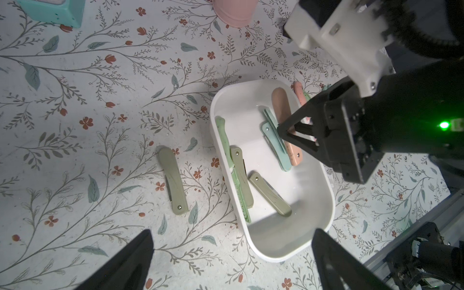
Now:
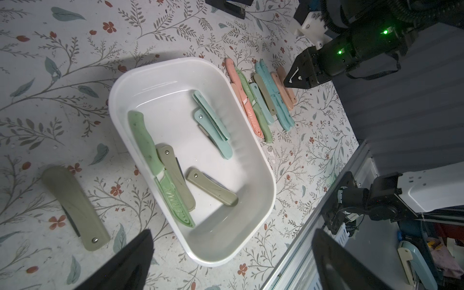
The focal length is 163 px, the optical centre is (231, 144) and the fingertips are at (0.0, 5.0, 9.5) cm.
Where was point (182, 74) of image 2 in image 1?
[259, 92]
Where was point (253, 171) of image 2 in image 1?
[310, 188]
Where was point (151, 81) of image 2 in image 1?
[236, 95]
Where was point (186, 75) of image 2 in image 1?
[260, 93]
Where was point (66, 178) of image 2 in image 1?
[170, 156]
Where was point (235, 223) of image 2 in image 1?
[286, 234]
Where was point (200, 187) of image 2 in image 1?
[258, 189]
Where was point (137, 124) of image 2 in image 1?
[220, 127]
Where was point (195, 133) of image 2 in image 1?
[261, 142]
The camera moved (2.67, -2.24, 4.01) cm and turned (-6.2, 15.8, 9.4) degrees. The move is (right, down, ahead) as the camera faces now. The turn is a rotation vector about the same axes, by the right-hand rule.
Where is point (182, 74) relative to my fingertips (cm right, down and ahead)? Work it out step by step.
Same point in image 1: (259, 92)
Lens distortion: small
With the camera's turn undone = (259, 92) rotated by (6.2, -15.8, -9.4) degrees = (203, 72)
Parallax in x = 203 − 182 = 21 px
Pixels from centre = 203 − 231 = -28 px
Depth = (focal length × move right − pixels from centre × move ahead) ÷ parallax = (163 × 2.67 − (-28) × 4.01) ÷ 21 = (435.21 − (-112.28)) ÷ 21 = 547.49 ÷ 21 = 26.1 cm
Right of the camera ≈ -7.9 cm
Down from the camera ≈ -10.5 cm
Offset = (right, down, depth) − fingertips = (-7.9, -10.5, 26.1) − (0.0, 5.0, 9.5) = (-7.9, -15.5, 16.6) cm
Between the fingers? no
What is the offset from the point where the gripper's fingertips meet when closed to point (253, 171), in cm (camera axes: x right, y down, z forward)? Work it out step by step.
Same point in image 1: (310, 188)
Lens distortion: small, but non-square pixels can throw off triangulation
Depth ≈ 29.5 cm
Right of the camera ≈ 4.0 cm
Down from the camera ≈ 4.5 cm
Offset = (right, down, depth) − fingertips = (4.0, 4.5, 29.5) − (0.0, 5.0, 9.5) = (4.0, -0.5, 20.0) cm
Between the fingers? no
